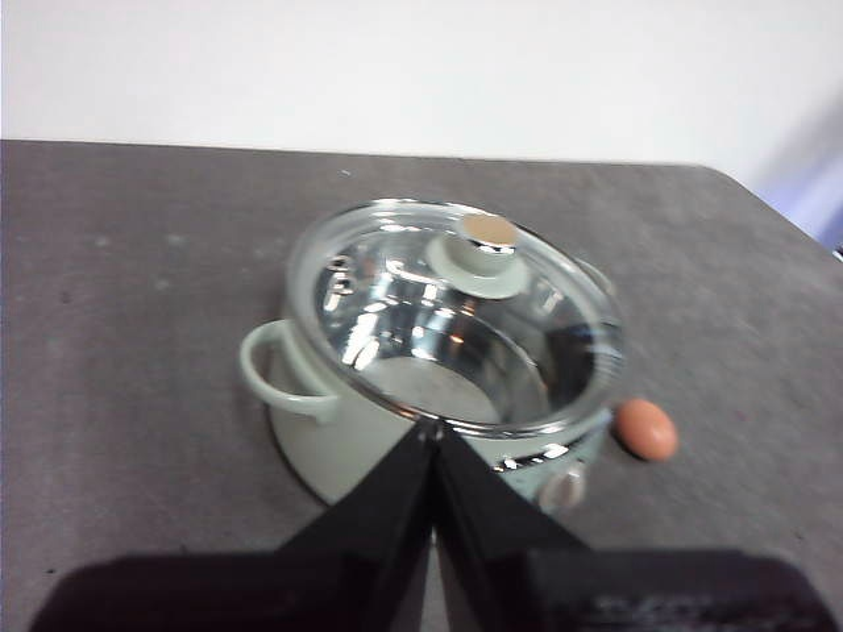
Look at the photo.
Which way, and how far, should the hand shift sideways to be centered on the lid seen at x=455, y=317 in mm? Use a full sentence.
Seen from the wrist camera, the lid seen at x=455, y=317 is offset from the fingertips by 21 millimeters right.
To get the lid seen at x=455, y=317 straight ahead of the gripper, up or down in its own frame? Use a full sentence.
For pointing at the lid seen at x=455, y=317, the required vertical shift in gripper coordinates is down.
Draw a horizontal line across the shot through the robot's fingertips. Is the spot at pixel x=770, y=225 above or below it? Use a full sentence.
In the shot, the spot at pixel x=770, y=225 is above the robot's fingertips.
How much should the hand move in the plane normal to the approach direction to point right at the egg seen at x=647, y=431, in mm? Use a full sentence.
Aligning the claw with the egg seen at x=647, y=431 in the gripper's frame takes 183 millimeters right and 197 millimeters down.
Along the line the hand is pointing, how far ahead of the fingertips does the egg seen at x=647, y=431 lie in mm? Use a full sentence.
For the fingertips to be even with the egg seen at x=647, y=431, the arm must advance 327 millimeters.
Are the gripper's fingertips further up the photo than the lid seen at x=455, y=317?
No.
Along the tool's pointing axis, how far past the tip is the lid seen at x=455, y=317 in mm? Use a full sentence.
In the gripper's forward direction, the gap from the tips to the lid seen at x=455, y=317 measures 376 millimeters.
